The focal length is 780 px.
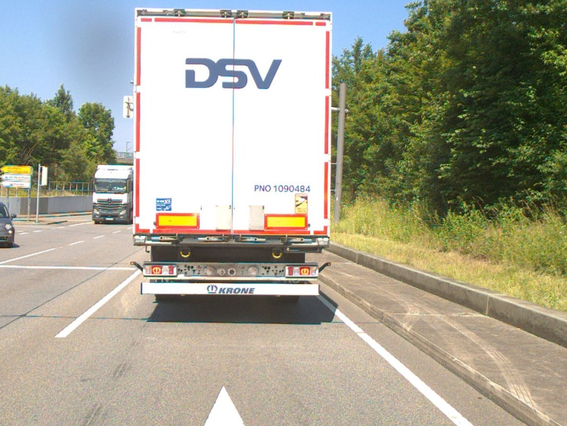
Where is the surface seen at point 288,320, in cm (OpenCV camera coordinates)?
(6, 140, 1067)

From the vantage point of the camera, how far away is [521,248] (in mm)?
14629

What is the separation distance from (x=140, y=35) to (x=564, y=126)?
1061cm

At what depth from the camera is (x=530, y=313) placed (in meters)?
9.64

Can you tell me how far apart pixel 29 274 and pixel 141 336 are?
8.48 m

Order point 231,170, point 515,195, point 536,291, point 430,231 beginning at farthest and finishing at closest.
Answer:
point 430,231 > point 515,195 > point 536,291 > point 231,170

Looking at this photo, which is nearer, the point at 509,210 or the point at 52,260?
the point at 509,210

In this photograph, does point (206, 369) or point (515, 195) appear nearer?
point (206, 369)

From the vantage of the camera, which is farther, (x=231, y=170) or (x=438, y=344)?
(x=231, y=170)

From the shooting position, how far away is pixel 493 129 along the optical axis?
62.5ft

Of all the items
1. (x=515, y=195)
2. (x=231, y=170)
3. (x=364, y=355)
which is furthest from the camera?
(x=515, y=195)

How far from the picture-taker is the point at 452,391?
677cm

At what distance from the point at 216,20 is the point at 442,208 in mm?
14708

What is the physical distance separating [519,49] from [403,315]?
10.9 metres

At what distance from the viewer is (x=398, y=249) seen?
21303 millimetres

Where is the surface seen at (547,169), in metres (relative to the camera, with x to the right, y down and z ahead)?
(5.70, -0.90, 17.15)

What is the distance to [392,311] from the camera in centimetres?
1098

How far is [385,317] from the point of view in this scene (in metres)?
10.7

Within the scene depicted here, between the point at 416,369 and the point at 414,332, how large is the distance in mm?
1802

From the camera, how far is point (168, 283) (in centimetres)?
1233

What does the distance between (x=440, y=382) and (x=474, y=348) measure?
4.06ft

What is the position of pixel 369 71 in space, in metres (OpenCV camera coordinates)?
(4.37, -6.86, 39.90)

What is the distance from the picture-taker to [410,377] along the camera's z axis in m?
7.25
